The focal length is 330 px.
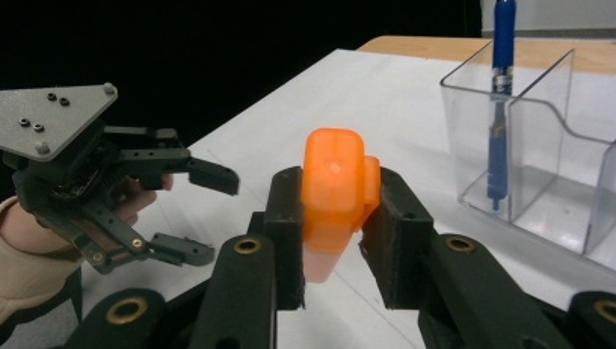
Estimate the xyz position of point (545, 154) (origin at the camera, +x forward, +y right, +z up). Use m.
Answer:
(0.166, 0.120, 0.010)

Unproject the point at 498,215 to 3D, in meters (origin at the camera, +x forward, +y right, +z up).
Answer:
(0.225, 0.130, -0.028)

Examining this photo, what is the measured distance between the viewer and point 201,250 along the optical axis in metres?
0.204

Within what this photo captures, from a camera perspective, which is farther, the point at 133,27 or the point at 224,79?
the point at 224,79

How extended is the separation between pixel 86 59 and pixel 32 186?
0.844 metres

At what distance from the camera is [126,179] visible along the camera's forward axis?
0.873 feet

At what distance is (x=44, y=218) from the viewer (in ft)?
0.634

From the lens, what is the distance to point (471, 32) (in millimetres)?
1744

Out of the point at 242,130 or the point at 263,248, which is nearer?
the point at 263,248

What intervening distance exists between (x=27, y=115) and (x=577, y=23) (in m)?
1.856

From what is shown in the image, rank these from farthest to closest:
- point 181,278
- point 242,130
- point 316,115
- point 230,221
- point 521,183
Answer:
point 242,130, point 316,115, point 230,221, point 181,278, point 521,183

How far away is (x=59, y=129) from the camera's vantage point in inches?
7.01

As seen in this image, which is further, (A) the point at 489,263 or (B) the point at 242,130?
(B) the point at 242,130

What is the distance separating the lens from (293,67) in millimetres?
1268

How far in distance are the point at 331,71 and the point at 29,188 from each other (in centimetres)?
42.8

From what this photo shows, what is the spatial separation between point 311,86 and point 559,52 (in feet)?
1.179

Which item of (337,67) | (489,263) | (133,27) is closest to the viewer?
(489,263)

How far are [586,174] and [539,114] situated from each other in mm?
37

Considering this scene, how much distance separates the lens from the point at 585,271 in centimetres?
18.4

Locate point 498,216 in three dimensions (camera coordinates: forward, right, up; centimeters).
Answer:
(22.5, 13.1, -2.9)

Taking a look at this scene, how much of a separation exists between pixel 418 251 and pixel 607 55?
0.177 metres

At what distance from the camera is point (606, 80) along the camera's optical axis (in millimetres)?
177

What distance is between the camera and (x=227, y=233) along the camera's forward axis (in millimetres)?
323
